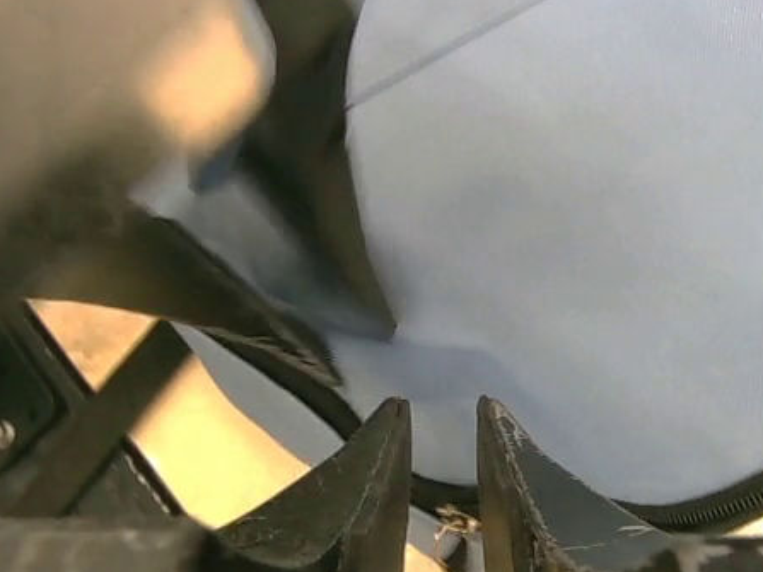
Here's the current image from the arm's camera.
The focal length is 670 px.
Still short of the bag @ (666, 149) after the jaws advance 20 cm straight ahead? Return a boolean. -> False
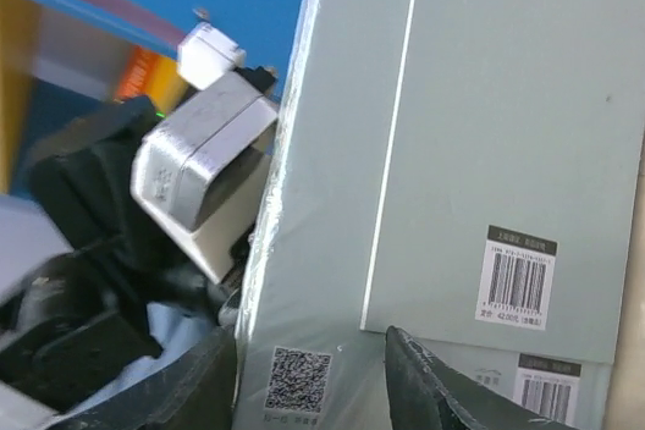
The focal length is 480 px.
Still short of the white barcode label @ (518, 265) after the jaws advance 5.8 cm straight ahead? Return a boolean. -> False
